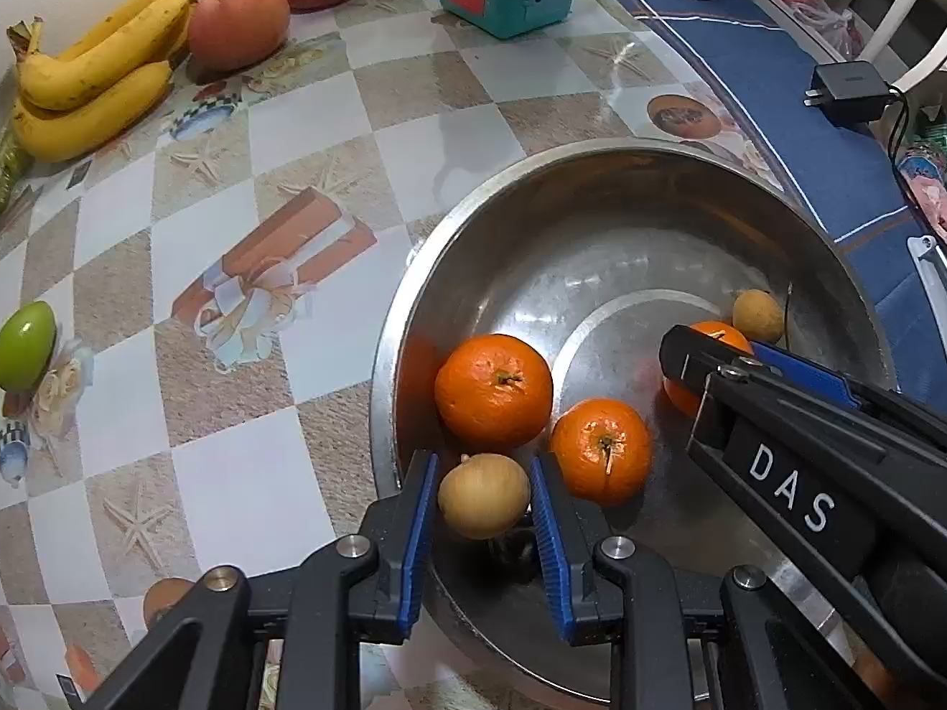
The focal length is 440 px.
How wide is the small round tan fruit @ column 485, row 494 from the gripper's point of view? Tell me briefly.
25mm
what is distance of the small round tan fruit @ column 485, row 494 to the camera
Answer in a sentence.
The camera is 108mm from the small round tan fruit @ column 485, row 494.
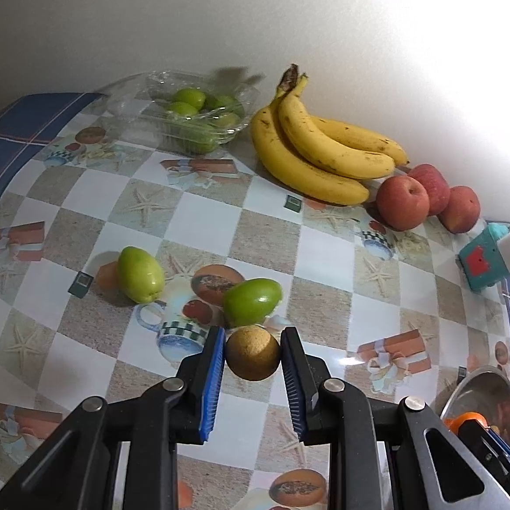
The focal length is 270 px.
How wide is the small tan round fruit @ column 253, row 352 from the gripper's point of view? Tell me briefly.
25mm
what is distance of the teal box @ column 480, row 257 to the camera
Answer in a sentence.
The camera is 286mm from the teal box @ column 480, row 257.
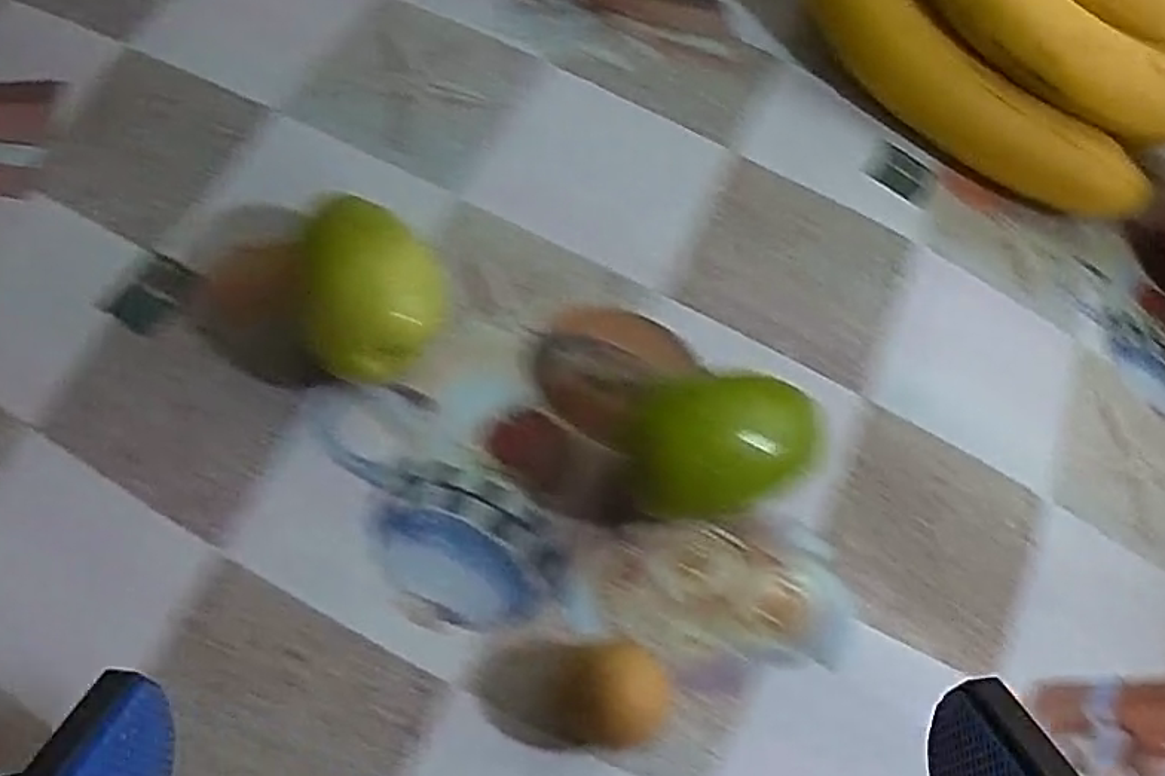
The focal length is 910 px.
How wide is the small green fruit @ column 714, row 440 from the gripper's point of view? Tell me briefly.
33mm
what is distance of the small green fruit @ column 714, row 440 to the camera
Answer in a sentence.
The camera is 205mm from the small green fruit @ column 714, row 440.
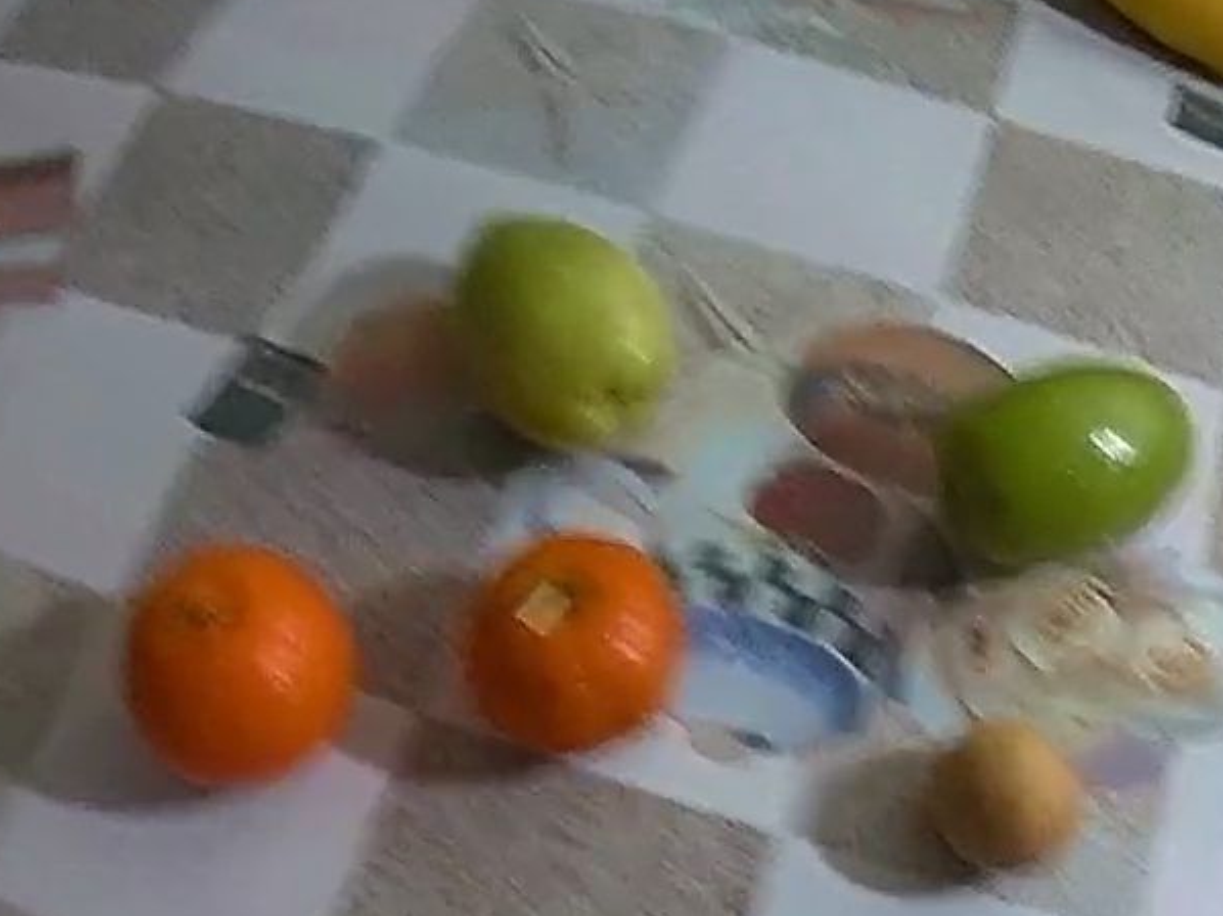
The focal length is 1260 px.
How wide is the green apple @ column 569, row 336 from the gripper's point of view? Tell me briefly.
35mm
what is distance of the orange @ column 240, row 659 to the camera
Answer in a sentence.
The camera is 182mm from the orange @ column 240, row 659.
